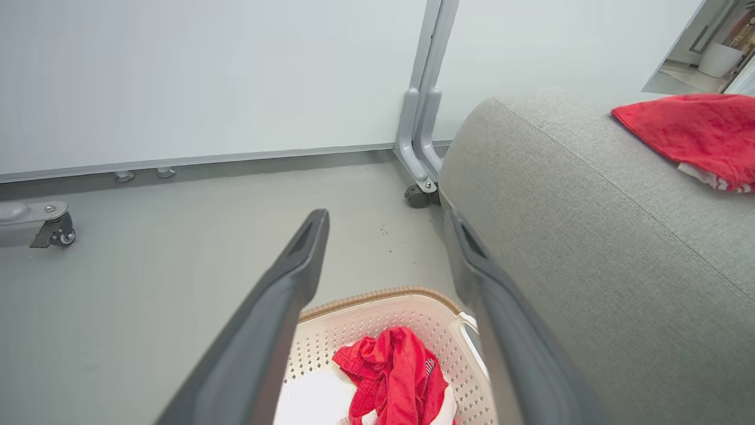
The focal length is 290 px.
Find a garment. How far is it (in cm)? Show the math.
Location: (389, 363)
Endpoints: (355, 393), (439, 370)
Apparent size = sqrt((439 - 355)^2 + (393 - 370)^2) = 87 px
Real size ≈ 12.4 cm
Depth = focal length * real size / apparent size = 290 * 12.4 / 87 = 41.3 cm
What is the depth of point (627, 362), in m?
0.315
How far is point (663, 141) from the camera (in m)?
0.355
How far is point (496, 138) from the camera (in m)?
0.479
